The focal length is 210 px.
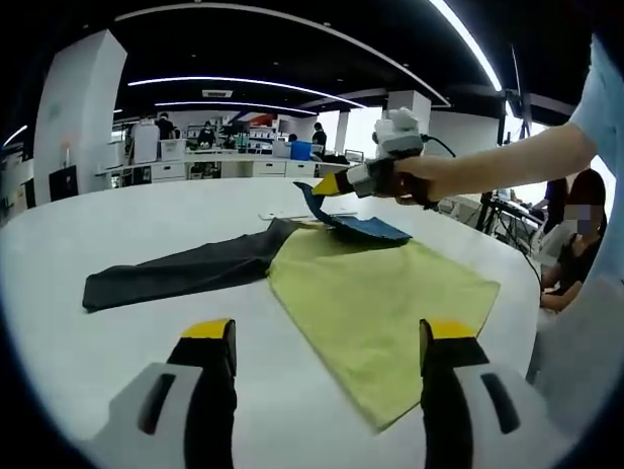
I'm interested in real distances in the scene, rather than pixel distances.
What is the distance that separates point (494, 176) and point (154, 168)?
233.8 cm

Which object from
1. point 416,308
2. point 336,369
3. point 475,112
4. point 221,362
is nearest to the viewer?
point 221,362

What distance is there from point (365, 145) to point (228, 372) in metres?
5.898

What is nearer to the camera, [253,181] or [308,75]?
[253,181]

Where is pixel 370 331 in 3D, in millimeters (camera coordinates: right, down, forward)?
(64, 109, 214)

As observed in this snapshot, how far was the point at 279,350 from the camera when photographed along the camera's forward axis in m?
0.183

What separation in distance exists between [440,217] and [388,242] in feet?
1.538

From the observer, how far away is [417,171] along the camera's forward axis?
0.850 ft

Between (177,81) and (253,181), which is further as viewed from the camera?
(177,81)

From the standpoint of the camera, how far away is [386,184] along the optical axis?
278 mm

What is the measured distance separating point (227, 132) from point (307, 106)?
2.547 m

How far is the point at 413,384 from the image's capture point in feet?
0.481

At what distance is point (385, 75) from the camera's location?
10.242 feet

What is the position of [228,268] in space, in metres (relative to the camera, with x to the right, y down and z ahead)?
(-0.119, 0.048, 0.284)

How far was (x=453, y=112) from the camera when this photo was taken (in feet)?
11.694

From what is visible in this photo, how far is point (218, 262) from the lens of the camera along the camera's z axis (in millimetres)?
288

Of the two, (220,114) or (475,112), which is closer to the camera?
(475,112)

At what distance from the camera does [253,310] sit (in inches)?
9.09

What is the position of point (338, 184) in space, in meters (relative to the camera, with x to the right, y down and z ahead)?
(0.035, -0.067, 0.282)

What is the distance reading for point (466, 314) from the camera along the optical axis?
23.5 centimetres

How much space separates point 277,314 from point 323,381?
97mm

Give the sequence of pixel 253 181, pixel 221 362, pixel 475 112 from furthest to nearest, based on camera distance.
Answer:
pixel 475 112 > pixel 253 181 > pixel 221 362

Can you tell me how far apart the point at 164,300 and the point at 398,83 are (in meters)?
4.863
